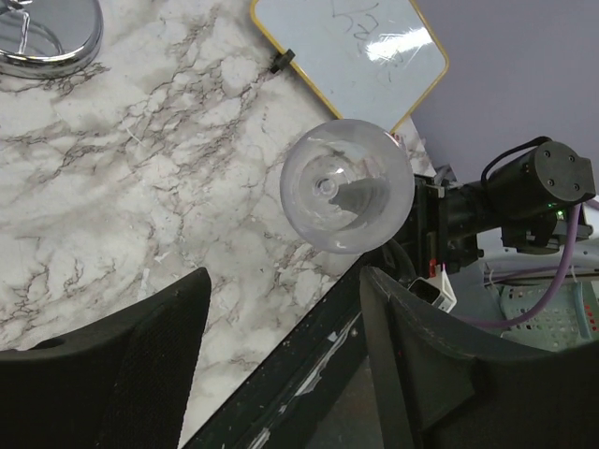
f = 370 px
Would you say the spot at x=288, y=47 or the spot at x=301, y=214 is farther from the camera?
The spot at x=288, y=47.
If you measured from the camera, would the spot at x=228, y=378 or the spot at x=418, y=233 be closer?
The spot at x=418, y=233.
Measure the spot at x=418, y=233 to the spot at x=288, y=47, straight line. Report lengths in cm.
34.6 cm.
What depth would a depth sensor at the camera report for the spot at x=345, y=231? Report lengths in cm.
15.2 cm.
